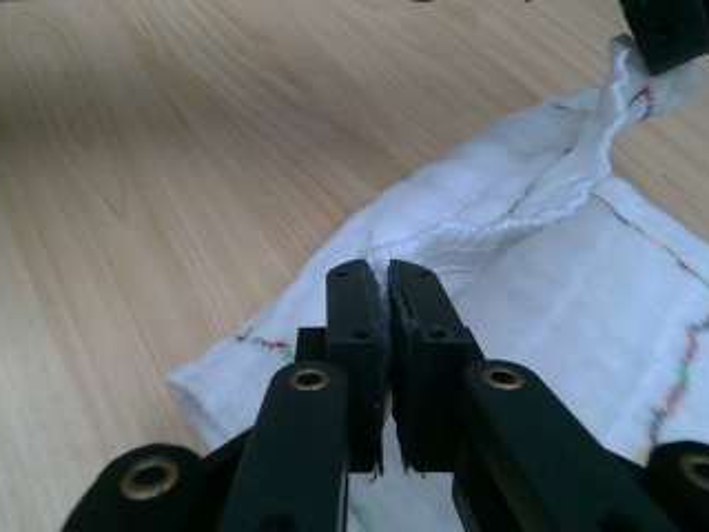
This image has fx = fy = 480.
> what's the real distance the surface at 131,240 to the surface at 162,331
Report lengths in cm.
4.7 centimeters
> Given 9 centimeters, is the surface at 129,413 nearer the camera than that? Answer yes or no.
No
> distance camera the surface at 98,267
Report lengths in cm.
19.5 centimeters
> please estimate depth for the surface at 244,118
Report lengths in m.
0.263 meters
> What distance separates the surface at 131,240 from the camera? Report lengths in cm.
20.5 centimeters
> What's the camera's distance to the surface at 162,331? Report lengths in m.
0.184 meters
